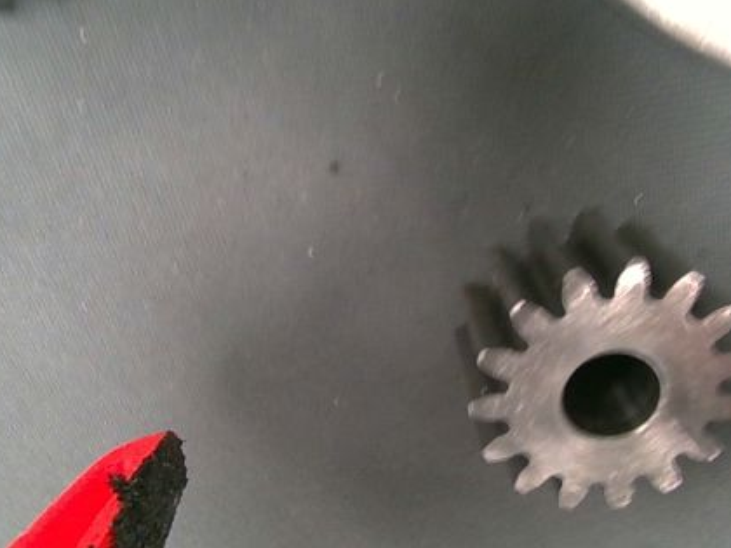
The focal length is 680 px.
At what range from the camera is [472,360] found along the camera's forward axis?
0.120 metres

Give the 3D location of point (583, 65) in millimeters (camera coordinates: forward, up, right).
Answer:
(102, 32, 33)

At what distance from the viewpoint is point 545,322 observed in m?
0.091

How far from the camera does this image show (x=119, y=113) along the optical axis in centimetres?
10.5

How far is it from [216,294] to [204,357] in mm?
12

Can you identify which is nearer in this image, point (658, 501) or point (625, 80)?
point (625, 80)

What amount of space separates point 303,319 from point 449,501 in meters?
0.049

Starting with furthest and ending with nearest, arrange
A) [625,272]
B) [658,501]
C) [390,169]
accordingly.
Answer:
1. [658,501]
2. [390,169]
3. [625,272]

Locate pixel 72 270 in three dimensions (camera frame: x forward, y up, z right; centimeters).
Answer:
(11.5, 0.0, -4.8)

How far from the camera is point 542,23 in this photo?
0.100 meters

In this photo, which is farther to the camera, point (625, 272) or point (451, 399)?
point (451, 399)

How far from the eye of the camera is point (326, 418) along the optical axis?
125mm

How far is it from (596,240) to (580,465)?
37 mm

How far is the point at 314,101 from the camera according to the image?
0.344 ft

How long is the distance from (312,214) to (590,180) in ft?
0.150

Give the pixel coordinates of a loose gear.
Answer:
(608,390)

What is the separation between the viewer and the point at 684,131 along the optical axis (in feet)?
0.347

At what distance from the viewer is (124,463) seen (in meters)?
0.087
